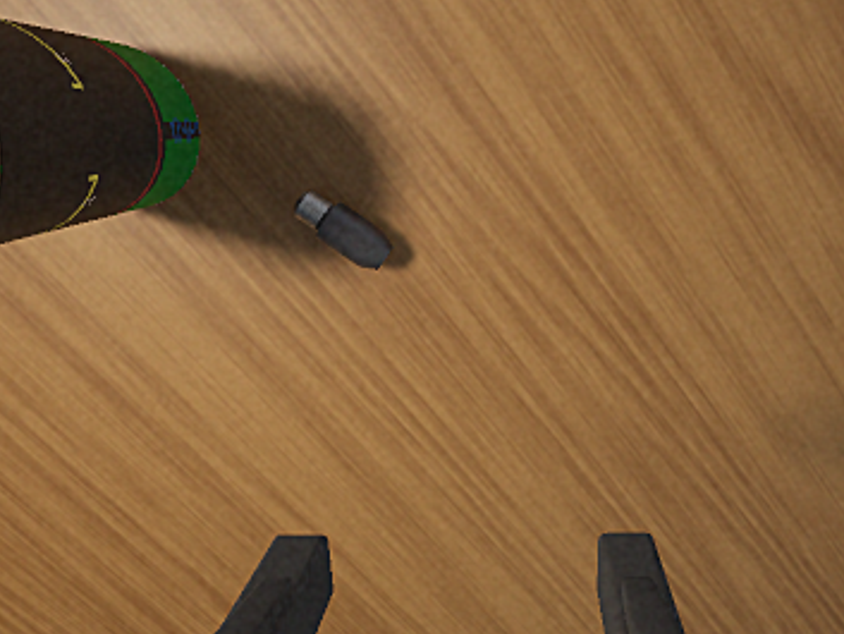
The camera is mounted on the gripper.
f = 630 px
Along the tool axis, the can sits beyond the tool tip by 3 inches.
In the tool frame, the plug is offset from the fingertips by 3 inches left, 1 inch up and 7 inches forward.
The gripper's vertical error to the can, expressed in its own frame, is 3 inches up.
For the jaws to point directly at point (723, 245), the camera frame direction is up.
